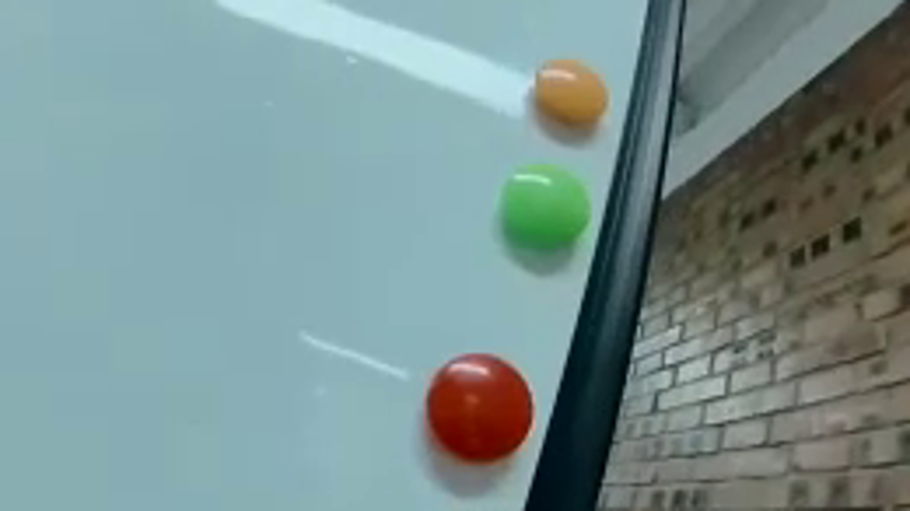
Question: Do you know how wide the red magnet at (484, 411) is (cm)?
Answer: 2.9

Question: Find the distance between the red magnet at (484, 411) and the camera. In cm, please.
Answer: 13.7

